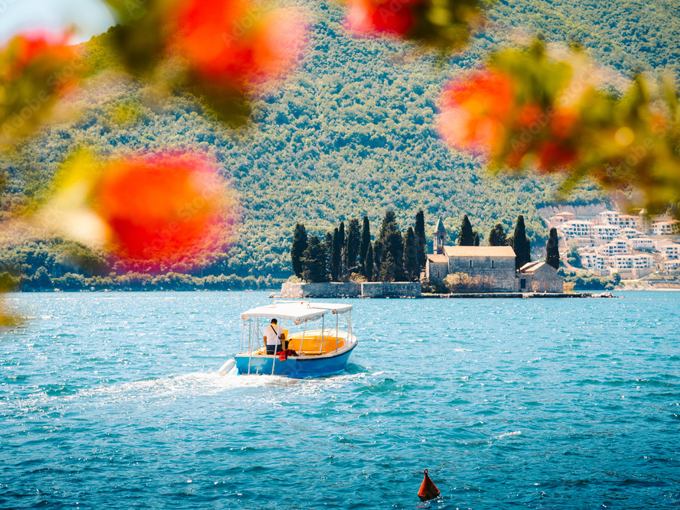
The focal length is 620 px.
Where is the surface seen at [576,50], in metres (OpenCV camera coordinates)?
(0.57, -0.50, 1.51)

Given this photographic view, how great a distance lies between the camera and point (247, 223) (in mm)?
3163

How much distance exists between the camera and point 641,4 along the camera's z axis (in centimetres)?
451

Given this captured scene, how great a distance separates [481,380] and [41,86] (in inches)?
1001

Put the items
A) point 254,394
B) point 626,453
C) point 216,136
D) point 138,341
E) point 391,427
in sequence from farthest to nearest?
point 138,341 → point 254,394 → point 391,427 → point 626,453 → point 216,136

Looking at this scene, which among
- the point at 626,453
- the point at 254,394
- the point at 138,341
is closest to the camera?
the point at 626,453

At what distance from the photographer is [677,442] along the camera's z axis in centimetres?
1560

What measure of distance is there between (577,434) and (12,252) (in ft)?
56.2

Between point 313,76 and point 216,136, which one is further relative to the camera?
point 313,76

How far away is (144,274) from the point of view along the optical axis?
168 cm

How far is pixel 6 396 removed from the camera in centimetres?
2148

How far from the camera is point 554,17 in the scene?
3.52m

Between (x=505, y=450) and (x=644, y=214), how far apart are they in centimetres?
1446

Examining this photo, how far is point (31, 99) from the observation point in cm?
130

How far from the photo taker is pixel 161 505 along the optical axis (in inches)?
449

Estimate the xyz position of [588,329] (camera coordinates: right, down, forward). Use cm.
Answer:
(2137, 644, 5339)

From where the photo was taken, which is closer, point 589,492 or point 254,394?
point 589,492

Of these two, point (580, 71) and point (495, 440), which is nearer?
point (580, 71)

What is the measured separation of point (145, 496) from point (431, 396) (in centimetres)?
1200

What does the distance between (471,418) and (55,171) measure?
1811 centimetres

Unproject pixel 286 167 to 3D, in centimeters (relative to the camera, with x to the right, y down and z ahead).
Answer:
(-52, -85, 606)

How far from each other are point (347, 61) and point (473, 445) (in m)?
13.1

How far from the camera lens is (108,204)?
1295 millimetres
